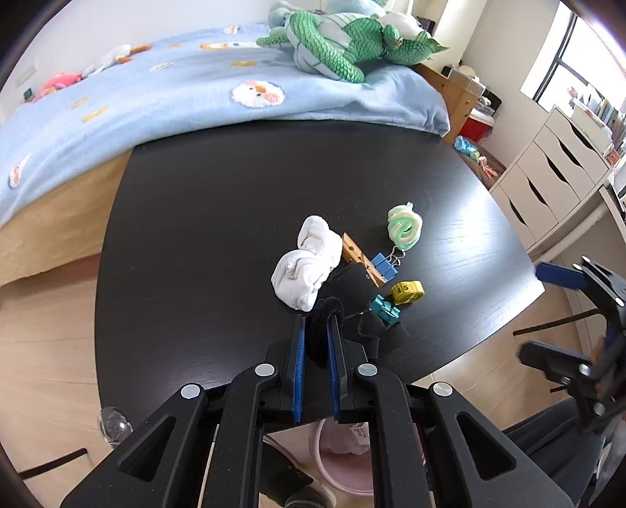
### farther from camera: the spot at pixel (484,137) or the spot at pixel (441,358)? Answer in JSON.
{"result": "spot at pixel (484,137)"}

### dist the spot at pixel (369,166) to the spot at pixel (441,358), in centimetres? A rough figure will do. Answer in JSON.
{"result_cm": 25}

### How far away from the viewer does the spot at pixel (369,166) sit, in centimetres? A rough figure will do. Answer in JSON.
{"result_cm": 30}

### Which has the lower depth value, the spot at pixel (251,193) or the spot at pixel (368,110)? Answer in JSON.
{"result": "spot at pixel (251,193)"}

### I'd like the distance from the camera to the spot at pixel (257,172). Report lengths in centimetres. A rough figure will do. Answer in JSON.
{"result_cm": 26}

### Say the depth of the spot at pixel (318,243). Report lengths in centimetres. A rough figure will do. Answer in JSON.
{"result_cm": 18}

